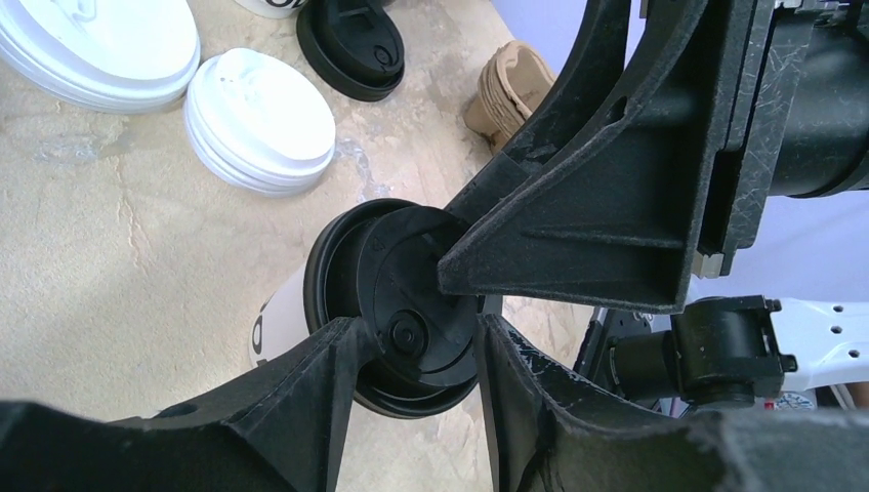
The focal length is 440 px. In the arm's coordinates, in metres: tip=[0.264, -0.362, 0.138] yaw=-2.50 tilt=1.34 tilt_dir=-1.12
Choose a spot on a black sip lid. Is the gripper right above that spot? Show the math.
Black sip lid: pixel (395, 297)
Going straight down, the gripper lands at: (400, 330)
Gap right in the picture ≈ -0.004 m
Gap up in the picture ≈ 0.012 m
Picture right, in the arm's axes = (cos(yaw), sin(yaw)) = (cos(-2.50), sin(-2.50)) = (-0.801, -0.598)
Picture up, in the arm's axes = (-sin(yaw), cos(yaw)) = (0.598, -0.801)
Move = gap right · picture right + gap up · picture up = -0.004 · (-0.801, -0.598) + 0.012 · (0.598, -0.801) = (0.010, -0.007) m
Goal = tip + move = (0.264, -0.362) + (0.010, -0.007) = (0.274, -0.369) m
Length of the move = √(0.010² + (-0.007)²) = 0.012 m
Lined up (within 0.02 m)? 0.012 < 0.02, so yes
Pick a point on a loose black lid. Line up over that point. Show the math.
Loose black lid: pixel (354, 46)
Going straight down, the gripper lands at: (400, 330)
Gap right in the picture ≈ 0.008 m, after correcting for the viewing angle (in raw pixels, the point is left of the landing spot)
Gap up in the picture ≈ 0.231 m
Picture right, in the arm's axes = (cos(yaw), sin(yaw)) = (cos(-2.50), sin(-2.50)) = (-0.801, -0.598)
Picture up, in the arm's axes = (-sin(yaw), cos(yaw)) = (0.598, -0.801)
Move = gap right · picture right + gap up · picture up = 0.008 · (-0.801, -0.598) + 0.231 · (0.598, -0.801) = (0.132, -0.190) m
Goal = tip + move = (0.264, -0.362) + (0.132, -0.190) = (0.396, -0.552) m
Length of the move = √(0.132² + (-0.190)²) = 0.231 m
Already lined up (within 0.02 m)? 0.231 ≥ 0.02, so no
